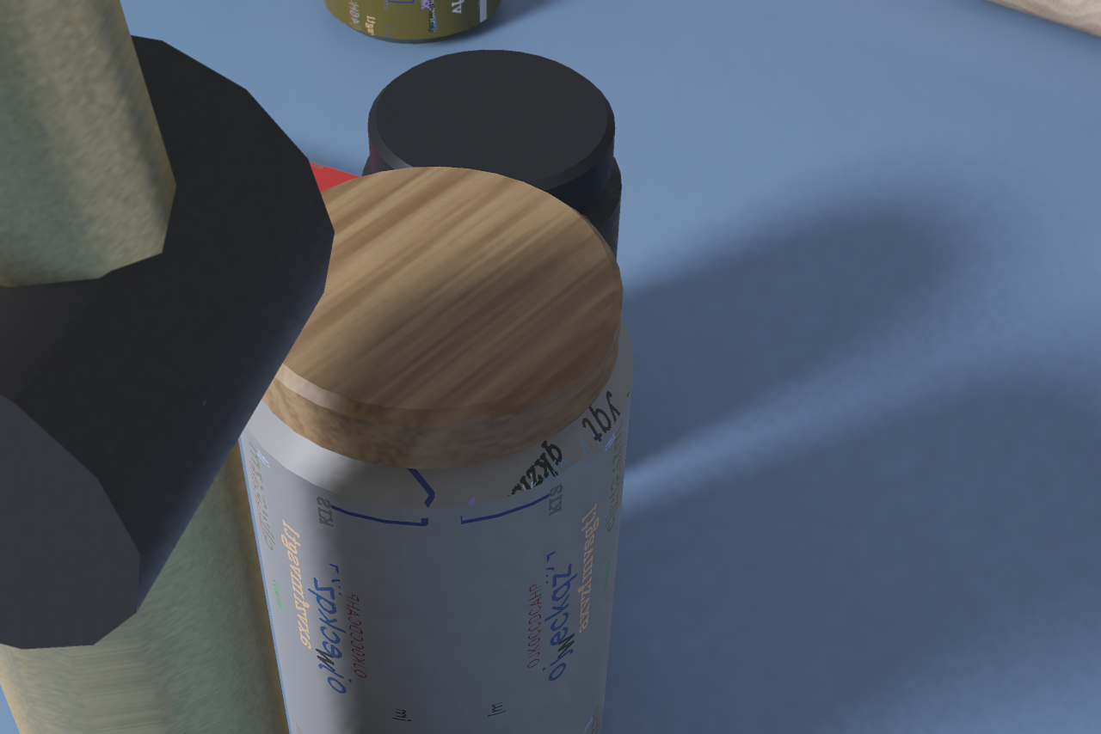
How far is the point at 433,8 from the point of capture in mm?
592

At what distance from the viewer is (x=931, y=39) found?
2.033 feet

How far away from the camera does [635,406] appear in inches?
18.48

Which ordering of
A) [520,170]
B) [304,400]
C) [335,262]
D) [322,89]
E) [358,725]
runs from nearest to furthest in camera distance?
[304,400]
[335,262]
[358,725]
[520,170]
[322,89]

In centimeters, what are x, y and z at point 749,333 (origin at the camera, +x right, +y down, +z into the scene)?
(6.4, -1.1, 49.4)

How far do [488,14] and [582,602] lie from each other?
353 mm

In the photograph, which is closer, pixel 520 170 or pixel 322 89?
pixel 520 170

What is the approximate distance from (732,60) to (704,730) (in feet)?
1.003

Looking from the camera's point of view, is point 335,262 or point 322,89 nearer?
point 335,262

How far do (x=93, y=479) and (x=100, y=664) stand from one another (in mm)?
60

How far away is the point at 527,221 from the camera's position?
0.297m

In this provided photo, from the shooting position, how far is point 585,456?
0.281 meters

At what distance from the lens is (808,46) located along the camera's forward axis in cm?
61.4

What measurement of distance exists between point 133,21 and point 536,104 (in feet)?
0.966

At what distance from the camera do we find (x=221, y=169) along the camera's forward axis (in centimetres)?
19.3

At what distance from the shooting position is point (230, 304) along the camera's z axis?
0.620 feet

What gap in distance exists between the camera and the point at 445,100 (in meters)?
0.381

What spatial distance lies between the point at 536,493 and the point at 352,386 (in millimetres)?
39

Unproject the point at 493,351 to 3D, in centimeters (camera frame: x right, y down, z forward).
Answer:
(-1.0, -0.3, 27.1)

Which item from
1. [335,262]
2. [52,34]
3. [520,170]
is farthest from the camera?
[520,170]

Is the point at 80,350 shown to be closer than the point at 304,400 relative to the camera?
Yes

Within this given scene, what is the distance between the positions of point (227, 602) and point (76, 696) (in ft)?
0.081

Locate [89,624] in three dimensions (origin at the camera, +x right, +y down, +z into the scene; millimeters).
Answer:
(-56, 31, 187)
